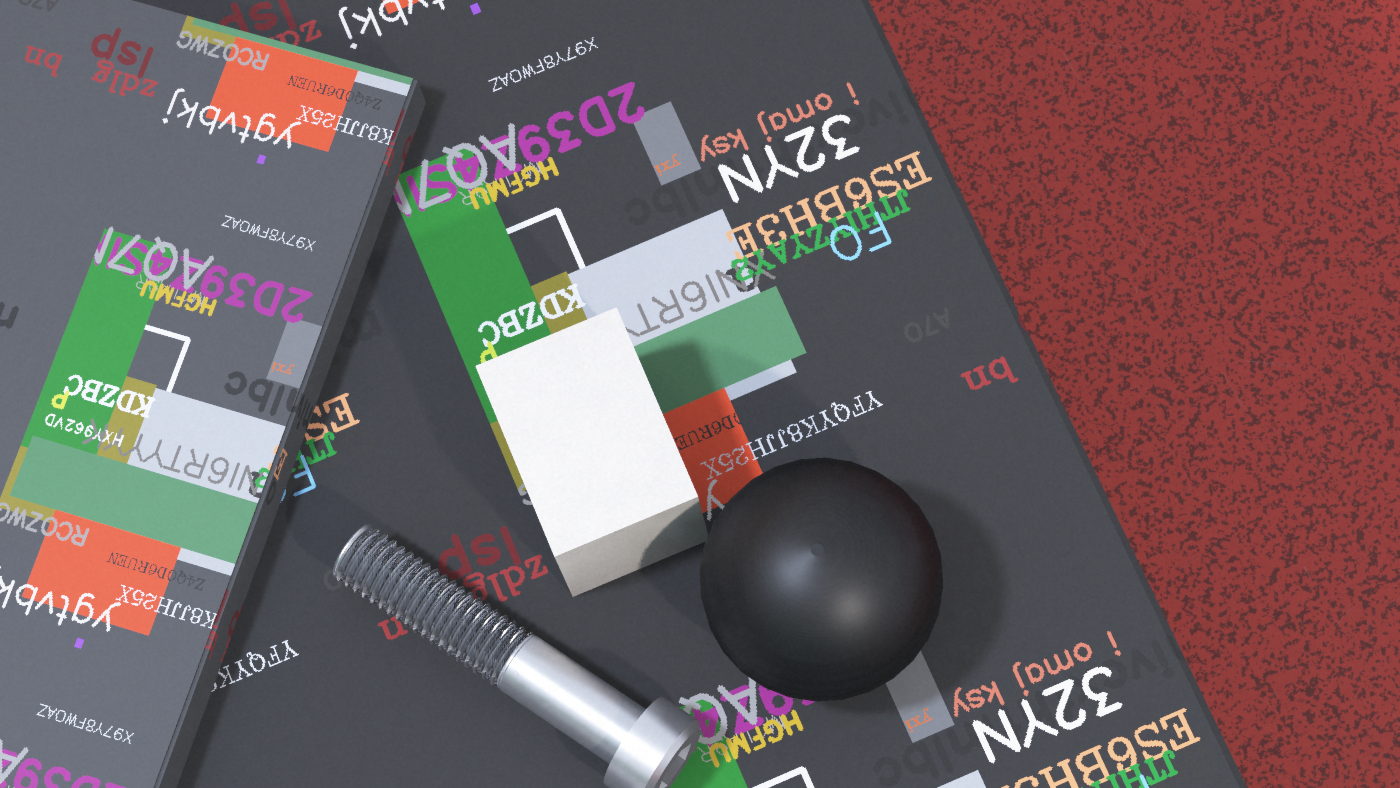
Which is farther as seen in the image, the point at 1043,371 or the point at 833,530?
the point at 1043,371

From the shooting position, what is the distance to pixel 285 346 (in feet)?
2.658

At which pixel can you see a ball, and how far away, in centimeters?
[821, 579], 74.3 centimeters

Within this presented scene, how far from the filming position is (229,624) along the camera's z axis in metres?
0.801

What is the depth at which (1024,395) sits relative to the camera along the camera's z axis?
0.810 meters

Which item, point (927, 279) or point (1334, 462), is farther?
point (1334, 462)

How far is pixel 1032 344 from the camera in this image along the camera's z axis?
2.675 feet

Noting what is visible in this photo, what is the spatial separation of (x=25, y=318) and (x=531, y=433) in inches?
5.41

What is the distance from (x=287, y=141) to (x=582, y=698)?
0.162m

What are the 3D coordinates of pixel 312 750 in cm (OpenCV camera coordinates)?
(-9.3, 8.6, 79.7)

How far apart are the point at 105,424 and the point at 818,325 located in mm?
177

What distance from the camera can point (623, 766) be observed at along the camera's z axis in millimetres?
768

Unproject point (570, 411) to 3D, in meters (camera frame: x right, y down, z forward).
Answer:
(-0.030, 0.004, 0.774)

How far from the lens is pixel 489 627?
0.784m

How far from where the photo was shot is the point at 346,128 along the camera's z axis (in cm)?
82.6

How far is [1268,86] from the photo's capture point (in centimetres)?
157.4

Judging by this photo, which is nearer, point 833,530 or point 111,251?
point 833,530

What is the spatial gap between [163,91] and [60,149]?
0.097 feet
